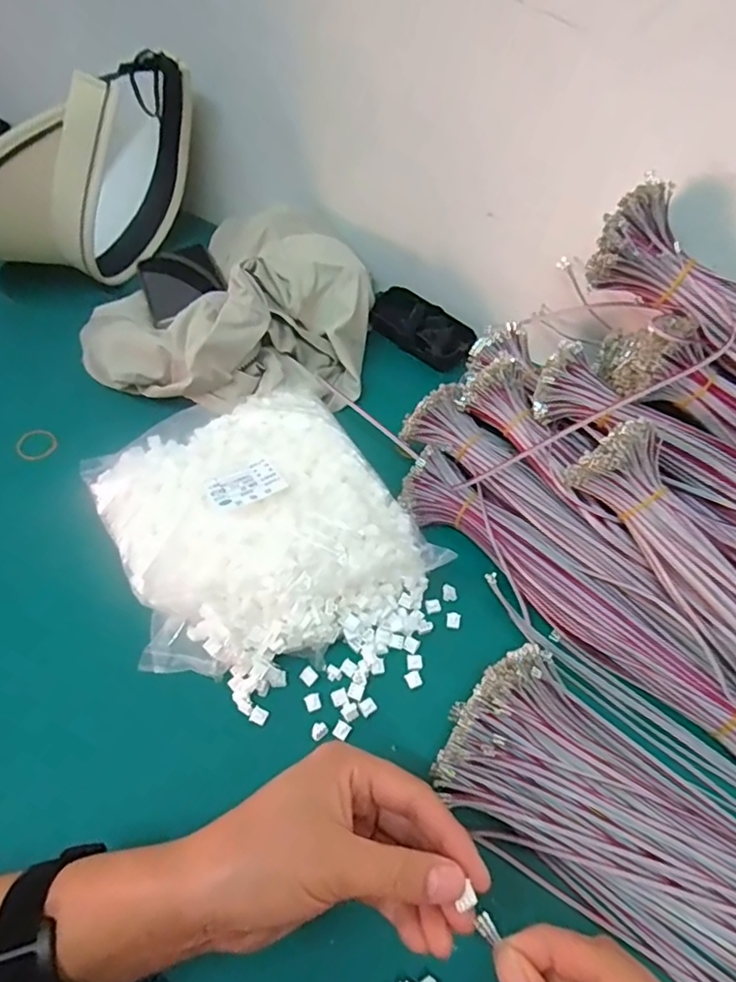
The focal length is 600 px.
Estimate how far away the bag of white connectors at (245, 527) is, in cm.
42.5
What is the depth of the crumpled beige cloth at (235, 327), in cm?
53.2
